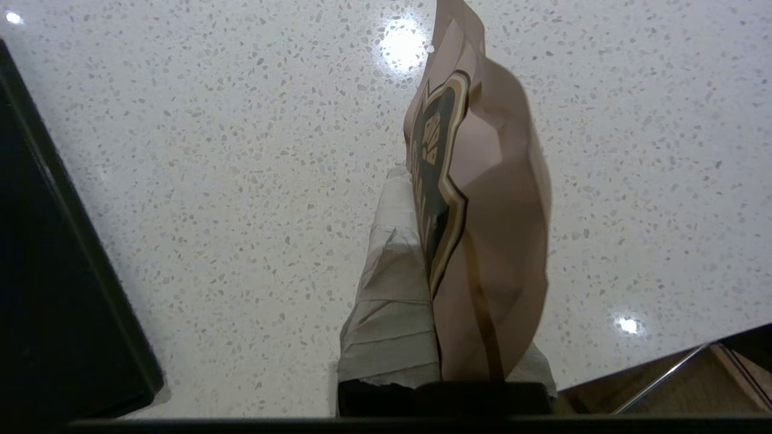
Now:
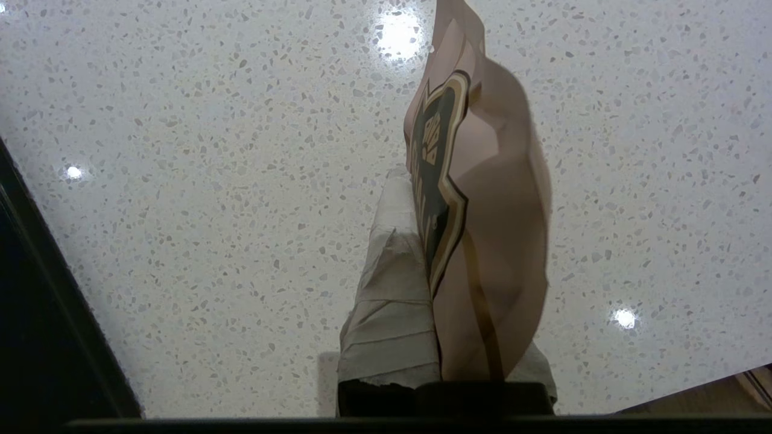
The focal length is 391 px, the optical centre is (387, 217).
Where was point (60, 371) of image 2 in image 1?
[92, 336]
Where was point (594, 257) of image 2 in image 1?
[574, 235]
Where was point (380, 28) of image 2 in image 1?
[381, 30]
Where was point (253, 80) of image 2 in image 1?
[268, 76]
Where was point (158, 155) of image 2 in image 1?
[183, 143]
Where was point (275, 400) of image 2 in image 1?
[284, 366]
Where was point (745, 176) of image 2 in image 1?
[708, 162]
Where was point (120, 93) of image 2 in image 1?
[151, 88]
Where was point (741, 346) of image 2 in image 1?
[708, 318]
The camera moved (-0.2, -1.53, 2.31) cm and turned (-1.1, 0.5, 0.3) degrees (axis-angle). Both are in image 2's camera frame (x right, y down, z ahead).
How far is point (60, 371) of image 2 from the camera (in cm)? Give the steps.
In image 1: (92, 336)
Lens distortion: small
Corrected for the turn = (92, 336) rotated by (1.1, -0.5, -0.3) degrees = (89, 330)
Disparity in y = 330 - 371 = -41 px
Pixels from centre = 330 - 217 = 113 px
Depth = (focal length * move down - pixels from centre * move ahead) / disparity = (391 * (-1.53) - 113 * 2.31) / (-41) = (-598.23 - 261.03) / (-41) = -859.26 / (-41) = 21.0 cm
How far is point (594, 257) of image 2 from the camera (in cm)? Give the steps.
In image 1: (574, 235)
Lens distortion: small
Corrected for the turn = (574, 235) rotated by (1.1, -0.5, -0.3) degrees = (570, 226)
Disparity in y = 226 - 257 = -31 px
Pixels from centre = 226 - 217 = 9 px
Depth = (focal length * move down - pixels from centre * move ahead) / disparity = (391 * (-1.53) - 9 * 2.31) / (-31) = (-598.23 - 20.79) / (-31) = -619.02 / (-31) = 20.0 cm
